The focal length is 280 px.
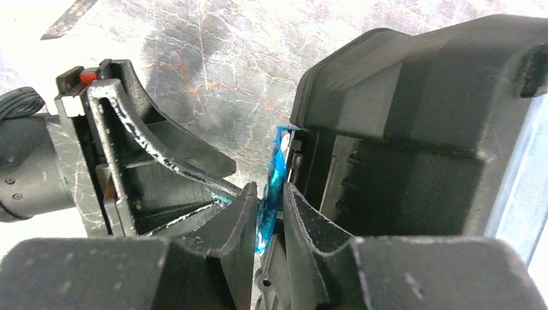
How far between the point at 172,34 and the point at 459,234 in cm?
25.8

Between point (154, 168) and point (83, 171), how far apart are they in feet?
0.107

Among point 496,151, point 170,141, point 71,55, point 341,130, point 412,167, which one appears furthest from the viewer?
point 71,55

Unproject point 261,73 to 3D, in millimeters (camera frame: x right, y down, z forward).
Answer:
(-11, -80, 268)

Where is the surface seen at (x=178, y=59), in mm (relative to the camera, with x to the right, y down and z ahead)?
(-87, -89, 255)

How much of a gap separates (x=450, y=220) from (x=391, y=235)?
0.026 meters

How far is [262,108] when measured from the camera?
27.4 cm

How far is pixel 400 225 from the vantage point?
4.26 inches

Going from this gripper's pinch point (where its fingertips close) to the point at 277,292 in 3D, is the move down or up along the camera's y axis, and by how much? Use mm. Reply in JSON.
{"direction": "down", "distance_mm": 71}

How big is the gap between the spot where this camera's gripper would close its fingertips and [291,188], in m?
0.022

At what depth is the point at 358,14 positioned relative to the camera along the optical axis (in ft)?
0.891

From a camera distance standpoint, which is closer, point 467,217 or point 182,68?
point 467,217

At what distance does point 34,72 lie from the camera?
23.9 cm

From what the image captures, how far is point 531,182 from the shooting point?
0.087 m

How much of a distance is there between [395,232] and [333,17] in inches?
9.00

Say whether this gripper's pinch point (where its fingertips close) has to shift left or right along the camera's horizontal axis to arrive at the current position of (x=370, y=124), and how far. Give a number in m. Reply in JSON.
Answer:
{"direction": "right", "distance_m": 0.043}

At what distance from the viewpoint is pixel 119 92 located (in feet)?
0.376

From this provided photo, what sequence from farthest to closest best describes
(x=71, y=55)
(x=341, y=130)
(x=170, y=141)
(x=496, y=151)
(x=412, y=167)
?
(x=71, y=55) → (x=170, y=141) → (x=341, y=130) → (x=412, y=167) → (x=496, y=151)

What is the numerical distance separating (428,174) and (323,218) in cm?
4.1

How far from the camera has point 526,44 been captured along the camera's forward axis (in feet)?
0.268

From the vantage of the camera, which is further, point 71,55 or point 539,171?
point 71,55

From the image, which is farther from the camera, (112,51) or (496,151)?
(112,51)

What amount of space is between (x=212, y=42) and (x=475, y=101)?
225mm

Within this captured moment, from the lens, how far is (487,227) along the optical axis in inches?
3.42

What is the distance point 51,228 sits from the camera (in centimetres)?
26.3

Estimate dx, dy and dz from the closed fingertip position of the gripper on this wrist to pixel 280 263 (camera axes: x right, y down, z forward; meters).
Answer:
(0.006, 0.049, 0.022)

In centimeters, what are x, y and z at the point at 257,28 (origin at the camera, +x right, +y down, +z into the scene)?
(-1.4, -11.9, 26.0)
